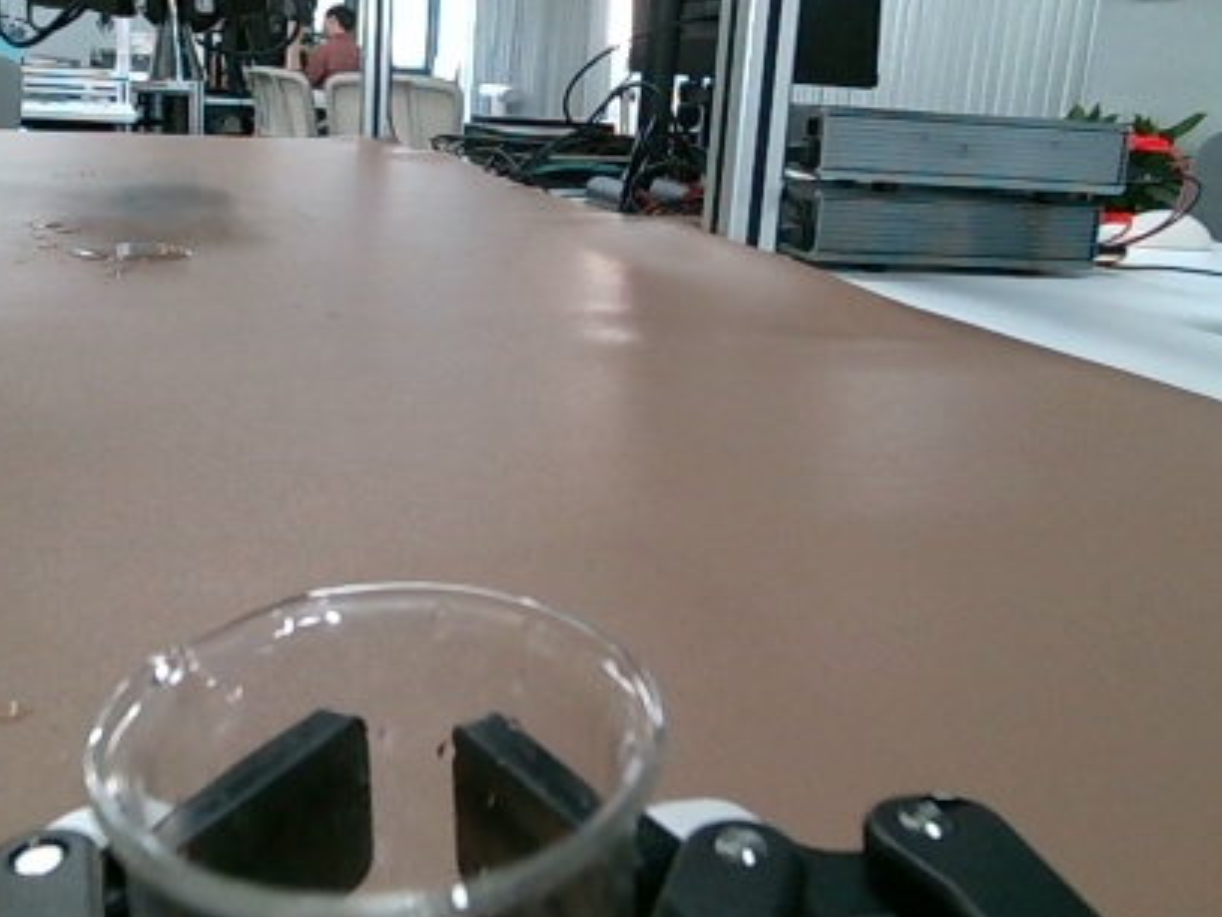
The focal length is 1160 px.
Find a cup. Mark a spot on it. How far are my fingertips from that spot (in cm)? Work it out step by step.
Where the fingertips would meet: at (418, 735), depth ≈ 16.4 cm
Cup: at (372, 795), depth ≈ 13.4 cm
Forward = object depth - fingertip depth = 13.4 - 16.4 = -3.0 cm
Right of the fingertips ≈ -0.3 cm
Down from the fingertips ≈ -0.4 cm
Distance = sqrt(forward^2 + right^2 + down^2) = sqrt((-3.0)^2 + (-0.3)^2 + (-0.4)^2) = 3.0 cm
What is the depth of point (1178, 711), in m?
0.237
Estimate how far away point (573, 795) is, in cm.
11.8
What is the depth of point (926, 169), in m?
0.893
